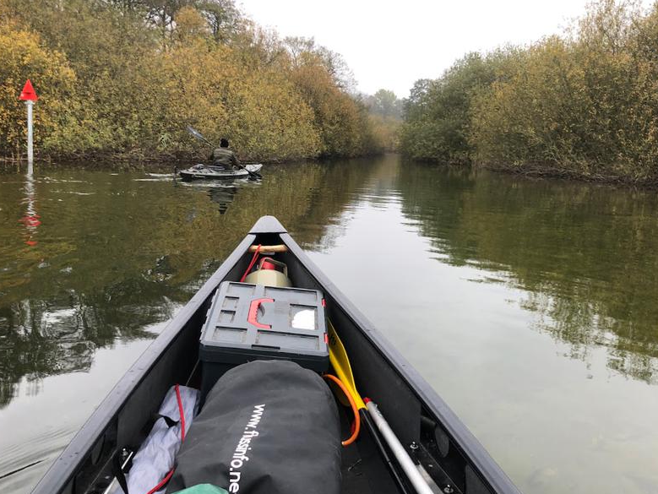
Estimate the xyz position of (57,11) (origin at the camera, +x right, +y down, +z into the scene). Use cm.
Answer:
(-1150, -997, 2070)

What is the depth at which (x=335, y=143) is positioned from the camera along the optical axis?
41868 mm

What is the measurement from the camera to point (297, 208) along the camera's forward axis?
1177 cm

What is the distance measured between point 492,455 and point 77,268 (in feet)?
15.6

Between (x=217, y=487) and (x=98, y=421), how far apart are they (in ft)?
1.90

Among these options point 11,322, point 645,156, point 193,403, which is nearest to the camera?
point 193,403

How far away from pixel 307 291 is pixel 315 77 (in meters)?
36.7

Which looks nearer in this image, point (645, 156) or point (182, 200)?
point (182, 200)

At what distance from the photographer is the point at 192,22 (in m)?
29.4

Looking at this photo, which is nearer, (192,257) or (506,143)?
(192,257)

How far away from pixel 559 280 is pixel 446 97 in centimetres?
3666

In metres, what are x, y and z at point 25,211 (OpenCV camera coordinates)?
(-5.23, -0.61, 8.49)

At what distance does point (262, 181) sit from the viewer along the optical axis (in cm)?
1752

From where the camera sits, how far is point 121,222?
27.4ft

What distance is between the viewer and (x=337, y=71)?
45.0 metres

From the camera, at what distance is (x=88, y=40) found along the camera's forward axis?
68.4ft

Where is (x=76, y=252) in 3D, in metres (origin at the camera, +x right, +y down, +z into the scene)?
(-3.18, 0.07, 6.21)

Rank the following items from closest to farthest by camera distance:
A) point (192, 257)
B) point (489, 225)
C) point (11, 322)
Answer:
point (11, 322) → point (192, 257) → point (489, 225)

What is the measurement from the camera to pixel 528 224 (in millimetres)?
10639

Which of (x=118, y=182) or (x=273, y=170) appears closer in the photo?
(x=118, y=182)

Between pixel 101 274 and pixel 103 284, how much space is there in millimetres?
394

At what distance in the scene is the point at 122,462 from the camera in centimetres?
186

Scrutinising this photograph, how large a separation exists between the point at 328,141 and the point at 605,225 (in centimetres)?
3211
